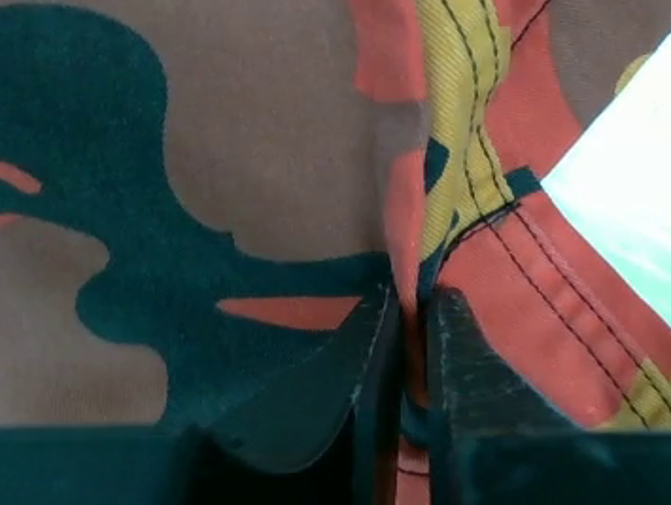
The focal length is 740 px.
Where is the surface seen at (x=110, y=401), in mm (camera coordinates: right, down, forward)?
(-49, 33, 172)

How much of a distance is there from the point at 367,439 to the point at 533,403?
0.019 metres

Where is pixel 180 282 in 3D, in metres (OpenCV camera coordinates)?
(-0.032, 0.006, 0.164)

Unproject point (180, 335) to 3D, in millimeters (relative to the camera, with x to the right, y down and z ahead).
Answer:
(-33, 18, 168)

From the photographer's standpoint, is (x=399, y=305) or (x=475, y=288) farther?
(x=475, y=288)

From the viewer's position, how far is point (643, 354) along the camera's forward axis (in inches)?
6.18

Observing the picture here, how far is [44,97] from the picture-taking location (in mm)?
155

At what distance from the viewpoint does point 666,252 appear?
151mm

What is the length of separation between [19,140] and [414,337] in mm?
90

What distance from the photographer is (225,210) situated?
0.510 feet

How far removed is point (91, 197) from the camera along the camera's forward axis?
0.530ft

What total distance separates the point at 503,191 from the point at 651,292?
3.9 centimetres

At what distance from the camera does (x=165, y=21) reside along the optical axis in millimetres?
143

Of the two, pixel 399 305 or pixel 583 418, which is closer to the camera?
pixel 399 305

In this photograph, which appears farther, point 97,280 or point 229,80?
point 97,280

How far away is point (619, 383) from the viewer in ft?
0.513

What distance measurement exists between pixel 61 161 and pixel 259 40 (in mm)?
50

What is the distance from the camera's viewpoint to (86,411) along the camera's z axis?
6.82 inches

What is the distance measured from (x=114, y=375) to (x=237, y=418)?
0.313 feet

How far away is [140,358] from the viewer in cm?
17.1

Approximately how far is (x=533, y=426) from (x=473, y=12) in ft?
0.282
